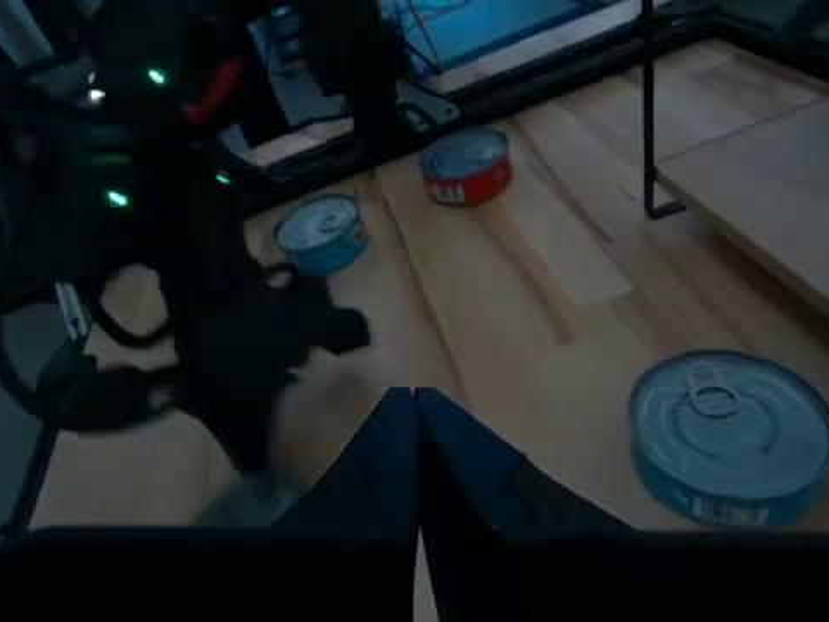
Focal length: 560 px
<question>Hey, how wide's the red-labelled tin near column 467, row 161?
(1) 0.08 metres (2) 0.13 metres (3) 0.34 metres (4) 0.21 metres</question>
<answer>(1) 0.08 metres</answer>
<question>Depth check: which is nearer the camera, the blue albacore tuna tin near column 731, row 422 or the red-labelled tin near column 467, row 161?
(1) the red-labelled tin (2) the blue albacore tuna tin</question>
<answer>(2) the blue albacore tuna tin</answer>
